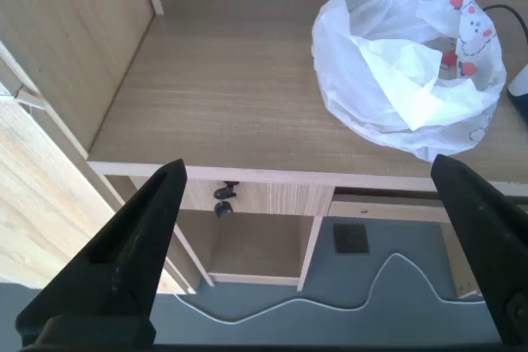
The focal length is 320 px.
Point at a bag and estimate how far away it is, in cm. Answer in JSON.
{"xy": [411, 69], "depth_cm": 34.2}
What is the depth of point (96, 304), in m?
0.070
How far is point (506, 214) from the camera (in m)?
0.093
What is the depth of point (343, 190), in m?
0.485
